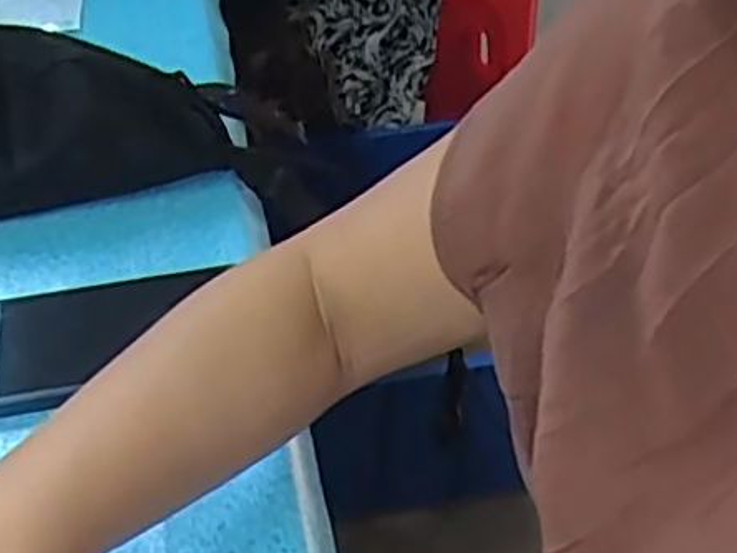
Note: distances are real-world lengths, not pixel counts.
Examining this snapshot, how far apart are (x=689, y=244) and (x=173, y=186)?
39.6 centimetres

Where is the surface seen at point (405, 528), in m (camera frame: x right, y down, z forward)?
(0.049, 0.343, 1.312)

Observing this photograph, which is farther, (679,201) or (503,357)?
(503,357)

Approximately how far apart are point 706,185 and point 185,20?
868 mm

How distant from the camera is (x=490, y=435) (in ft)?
4.357

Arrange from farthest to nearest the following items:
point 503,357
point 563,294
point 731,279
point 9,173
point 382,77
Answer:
point 382,77 → point 9,173 → point 503,357 → point 563,294 → point 731,279

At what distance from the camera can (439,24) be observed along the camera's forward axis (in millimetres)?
1530

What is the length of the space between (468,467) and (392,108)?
0.586 metres

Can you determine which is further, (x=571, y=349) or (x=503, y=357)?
(x=503, y=357)

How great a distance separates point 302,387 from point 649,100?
0.182 m

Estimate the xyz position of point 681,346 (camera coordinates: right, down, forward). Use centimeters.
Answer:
(8.9, 2.1, 29.1)

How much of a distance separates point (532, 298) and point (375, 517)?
3.306 ft

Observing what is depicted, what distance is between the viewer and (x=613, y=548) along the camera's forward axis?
1.069ft

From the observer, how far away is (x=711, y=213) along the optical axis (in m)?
0.272

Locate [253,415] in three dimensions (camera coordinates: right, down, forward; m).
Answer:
(-0.046, 0.056, 0.382)

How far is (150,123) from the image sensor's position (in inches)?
23.68

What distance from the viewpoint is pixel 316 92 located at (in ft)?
5.448

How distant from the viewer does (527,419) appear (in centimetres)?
37.2

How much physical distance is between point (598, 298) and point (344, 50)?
1288mm

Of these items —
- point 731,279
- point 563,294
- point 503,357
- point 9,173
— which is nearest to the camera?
point 731,279

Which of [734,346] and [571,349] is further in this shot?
[571,349]

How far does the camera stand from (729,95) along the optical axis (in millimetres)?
264

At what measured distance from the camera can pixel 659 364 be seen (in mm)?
299
